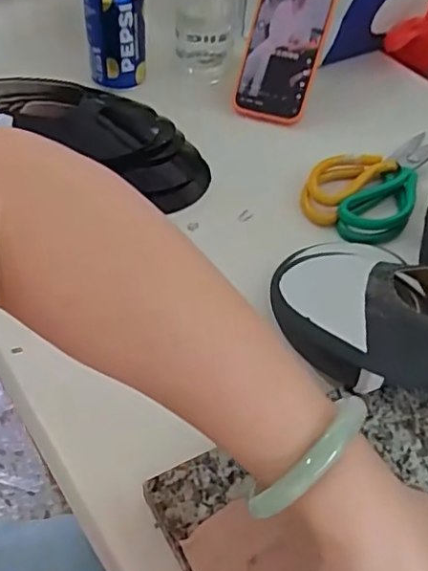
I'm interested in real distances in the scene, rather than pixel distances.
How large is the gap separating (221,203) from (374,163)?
163 mm

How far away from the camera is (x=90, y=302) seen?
0.23m

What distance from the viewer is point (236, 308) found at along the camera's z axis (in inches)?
9.41

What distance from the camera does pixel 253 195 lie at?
0.59 m

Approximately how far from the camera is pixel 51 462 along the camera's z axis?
0.41 meters

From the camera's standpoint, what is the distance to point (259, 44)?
0.69 metres

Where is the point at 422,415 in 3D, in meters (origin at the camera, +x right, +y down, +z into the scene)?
(0.150, 0.098, 0.401)

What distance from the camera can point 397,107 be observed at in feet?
2.30

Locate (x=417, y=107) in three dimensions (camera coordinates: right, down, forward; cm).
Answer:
(22.8, -19.0, 69.9)

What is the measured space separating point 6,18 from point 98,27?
0.438 ft

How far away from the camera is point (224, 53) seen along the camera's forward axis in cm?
77.0

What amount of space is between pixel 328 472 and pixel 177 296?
0.306 ft

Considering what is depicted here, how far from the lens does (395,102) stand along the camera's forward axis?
707 millimetres

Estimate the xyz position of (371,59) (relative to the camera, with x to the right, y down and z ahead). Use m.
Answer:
(0.194, -0.270, 0.781)

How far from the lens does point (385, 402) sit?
1.334ft
